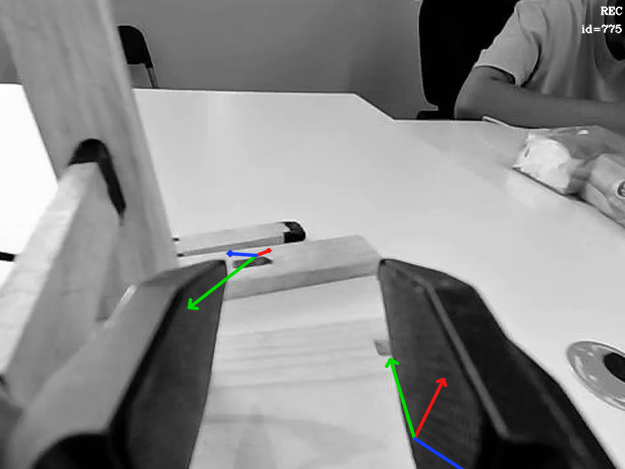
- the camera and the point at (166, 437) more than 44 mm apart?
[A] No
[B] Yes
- [B]
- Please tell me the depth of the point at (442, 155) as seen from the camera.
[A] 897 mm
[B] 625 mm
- [B]
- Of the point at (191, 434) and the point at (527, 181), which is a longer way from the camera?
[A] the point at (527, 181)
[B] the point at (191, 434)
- [A]
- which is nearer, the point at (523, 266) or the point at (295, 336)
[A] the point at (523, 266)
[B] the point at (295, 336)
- [B]
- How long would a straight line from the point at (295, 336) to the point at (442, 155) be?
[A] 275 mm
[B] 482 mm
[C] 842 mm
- [B]
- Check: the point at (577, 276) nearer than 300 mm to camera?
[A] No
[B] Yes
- [A]
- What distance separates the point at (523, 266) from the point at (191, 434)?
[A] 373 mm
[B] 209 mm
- [A]
